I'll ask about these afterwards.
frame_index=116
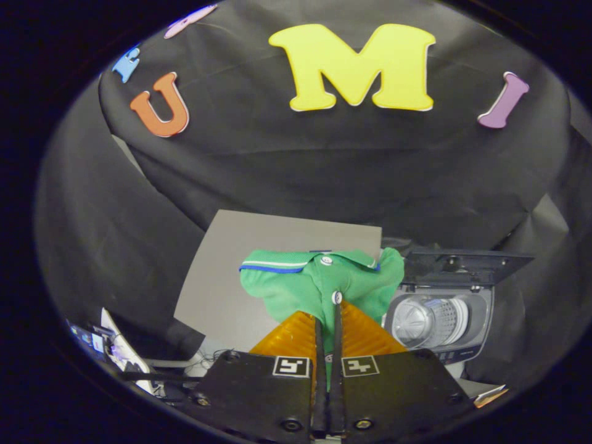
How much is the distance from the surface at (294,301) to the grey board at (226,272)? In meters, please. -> A straight line from the surface at (294,301) to the grey board at (226,272) would be 0.266 meters long.
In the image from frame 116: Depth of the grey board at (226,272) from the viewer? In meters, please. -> Relative to the camera, the grey board at (226,272) sits at a depth of 0.357 meters.
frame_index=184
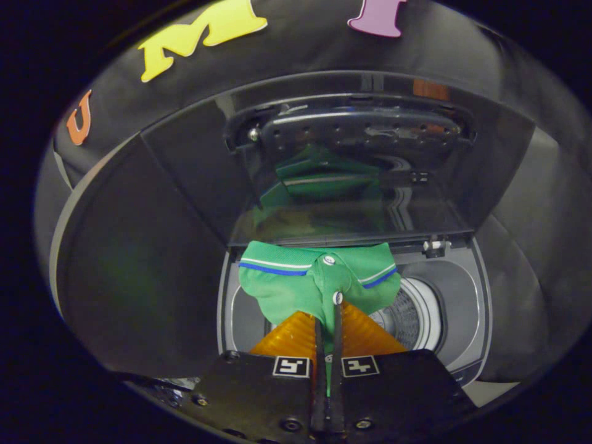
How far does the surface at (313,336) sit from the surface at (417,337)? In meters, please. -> The vector from the surface at (417,337) to the surface at (313,336) has a length of 0.237 meters.
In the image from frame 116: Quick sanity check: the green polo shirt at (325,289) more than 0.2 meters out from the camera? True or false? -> false
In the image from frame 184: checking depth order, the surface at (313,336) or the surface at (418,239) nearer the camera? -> Out of the surface at (313,336) and the surface at (418,239), closest to the camera is the surface at (313,336).
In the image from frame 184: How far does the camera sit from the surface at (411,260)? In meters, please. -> The range from the camera to the surface at (411,260) is 0.215 meters.
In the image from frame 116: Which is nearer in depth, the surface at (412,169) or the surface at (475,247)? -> Out of the surface at (412,169) and the surface at (475,247), closest to the camera is the surface at (412,169).
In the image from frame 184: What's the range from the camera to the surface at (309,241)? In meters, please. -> The depth of the surface at (309,241) is 0.234 meters.
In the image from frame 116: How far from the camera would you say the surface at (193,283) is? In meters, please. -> The depth of the surface at (193,283) is 0.354 meters.
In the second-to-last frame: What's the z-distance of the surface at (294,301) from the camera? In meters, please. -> The surface at (294,301) is at a depth of 0.132 meters.
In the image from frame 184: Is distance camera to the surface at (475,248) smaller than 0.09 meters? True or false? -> false
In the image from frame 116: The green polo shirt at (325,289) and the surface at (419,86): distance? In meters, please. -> The green polo shirt at (325,289) and the surface at (419,86) sit about 0.534 meters from each other.
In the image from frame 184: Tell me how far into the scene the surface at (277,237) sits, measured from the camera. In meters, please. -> Judging by eye, the surface at (277,237) is 0.250 meters from the camera.
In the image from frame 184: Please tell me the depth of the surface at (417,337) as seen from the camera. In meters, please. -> The image puts the surface at (417,337) at a depth of 0.206 meters.
